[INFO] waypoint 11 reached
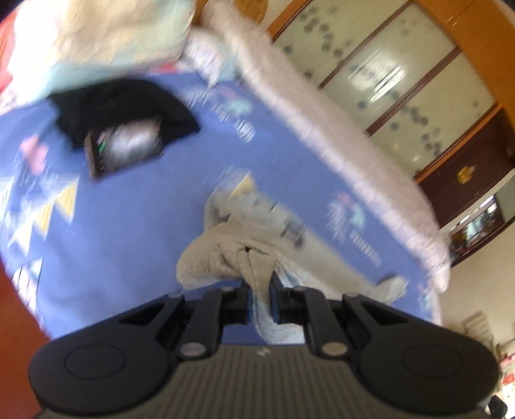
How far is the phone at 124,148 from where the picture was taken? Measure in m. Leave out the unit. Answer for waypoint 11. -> 0.330
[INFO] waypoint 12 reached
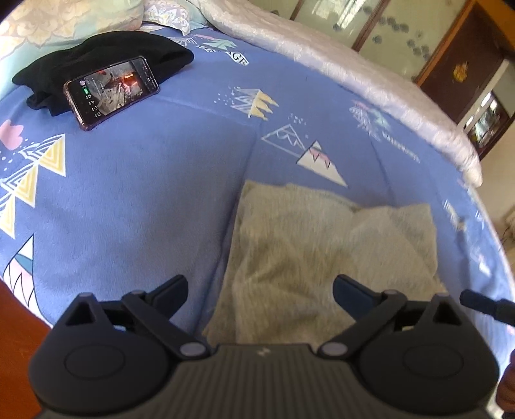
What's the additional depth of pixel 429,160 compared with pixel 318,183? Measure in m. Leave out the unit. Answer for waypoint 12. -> 0.368
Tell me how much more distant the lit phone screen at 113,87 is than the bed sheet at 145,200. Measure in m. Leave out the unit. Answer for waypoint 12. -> 0.042
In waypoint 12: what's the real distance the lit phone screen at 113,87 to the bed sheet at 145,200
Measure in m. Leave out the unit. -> 0.193
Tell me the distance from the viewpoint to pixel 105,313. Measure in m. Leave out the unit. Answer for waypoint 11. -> 0.216
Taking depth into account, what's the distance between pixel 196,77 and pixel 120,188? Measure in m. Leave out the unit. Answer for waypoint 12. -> 0.308
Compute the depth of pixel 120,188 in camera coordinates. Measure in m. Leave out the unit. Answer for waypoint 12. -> 0.193
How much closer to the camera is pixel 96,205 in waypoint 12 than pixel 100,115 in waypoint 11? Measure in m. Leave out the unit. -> 0.114
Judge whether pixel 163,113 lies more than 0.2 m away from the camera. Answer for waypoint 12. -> Yep.
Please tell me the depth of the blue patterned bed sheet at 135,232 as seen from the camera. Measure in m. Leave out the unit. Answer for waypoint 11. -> 0.301
